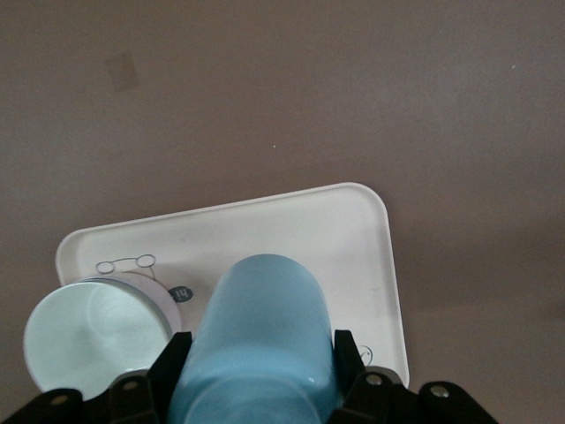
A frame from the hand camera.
> The spot at pixel 348,179 is how far from the camera, in cm?
~30.0cm
> What is the distance between the camera and the light blue cup @ 256,340, in cm?
~12.0cm
> Give the depth of the spot at pixel 352,26 relative to the camera. Measure in cm.
~27.9cm
> Does the camera see the spot at pixel 172,277 at a greater distance than the spot at pixel 145,299? True or false?
True
> What's the camera depth reading for the spot at pixel 111,75, in cm?
~29.5cm
